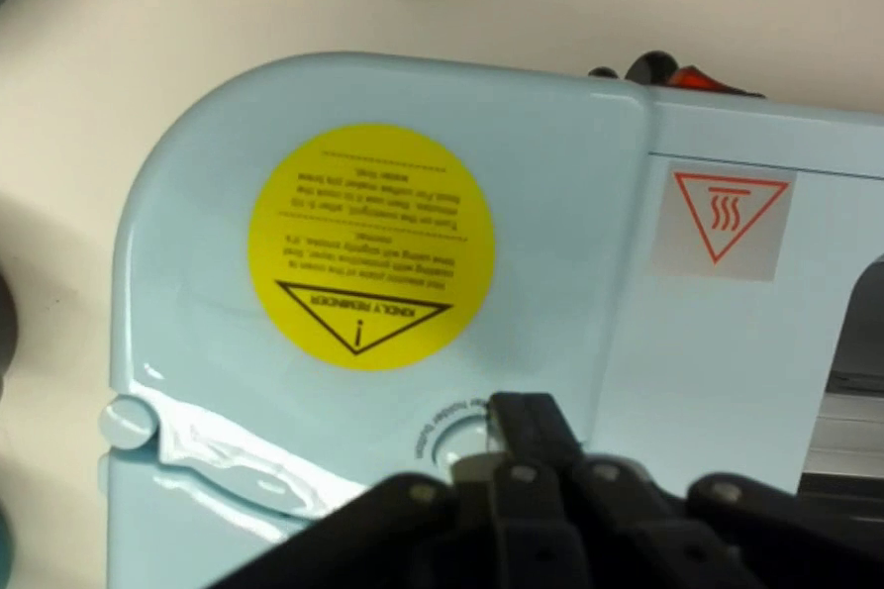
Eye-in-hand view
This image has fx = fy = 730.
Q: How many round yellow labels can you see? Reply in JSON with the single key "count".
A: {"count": 1}
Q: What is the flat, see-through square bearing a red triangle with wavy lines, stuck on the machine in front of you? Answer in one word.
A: Sticker
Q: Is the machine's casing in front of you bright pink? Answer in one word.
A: No
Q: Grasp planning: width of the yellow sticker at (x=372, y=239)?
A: 65 mm
